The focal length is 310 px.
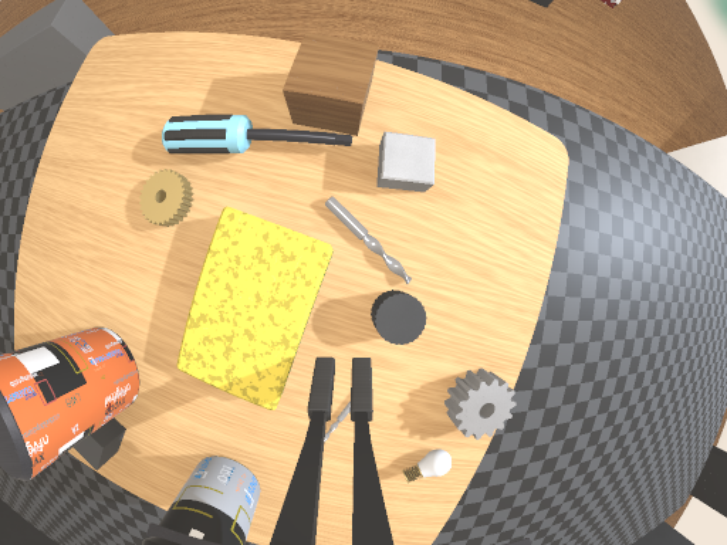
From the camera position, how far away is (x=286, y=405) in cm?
18.9

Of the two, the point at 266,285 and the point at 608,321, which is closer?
the point at 266,285

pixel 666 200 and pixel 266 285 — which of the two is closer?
pixel 266 285

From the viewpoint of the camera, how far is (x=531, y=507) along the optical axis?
211 mm

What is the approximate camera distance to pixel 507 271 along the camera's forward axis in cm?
19.8

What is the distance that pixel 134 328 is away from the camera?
0.178 m

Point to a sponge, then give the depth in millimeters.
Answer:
[252, 307], 159 millimeters

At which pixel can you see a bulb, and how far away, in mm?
(430, 466), 181 mm

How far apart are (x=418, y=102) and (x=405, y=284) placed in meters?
0.125

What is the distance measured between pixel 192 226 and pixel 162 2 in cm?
180.6

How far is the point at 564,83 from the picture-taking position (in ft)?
3.581

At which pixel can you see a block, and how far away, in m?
(406, 162), 0.167 m

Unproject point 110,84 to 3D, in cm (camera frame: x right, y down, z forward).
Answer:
(-21.8, -16.2, 16.7)

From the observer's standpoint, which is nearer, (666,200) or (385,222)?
(385,222)

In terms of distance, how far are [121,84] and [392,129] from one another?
0.232m

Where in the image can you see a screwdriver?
[232,135]

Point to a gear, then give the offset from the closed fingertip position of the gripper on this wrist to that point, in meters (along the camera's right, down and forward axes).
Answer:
[476, 396], offset (0.081, 0.031, 0.018)

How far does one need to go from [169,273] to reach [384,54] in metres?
0.215

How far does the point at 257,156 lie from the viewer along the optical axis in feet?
0.597

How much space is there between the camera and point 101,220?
0.173 meters

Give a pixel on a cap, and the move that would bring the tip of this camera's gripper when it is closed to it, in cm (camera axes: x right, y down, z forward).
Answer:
(398,317), offset (2.9, -2.3, 1.2)

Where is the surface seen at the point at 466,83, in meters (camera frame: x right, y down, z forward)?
(0.077, -0.141, 0.192)

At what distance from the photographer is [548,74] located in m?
1.083
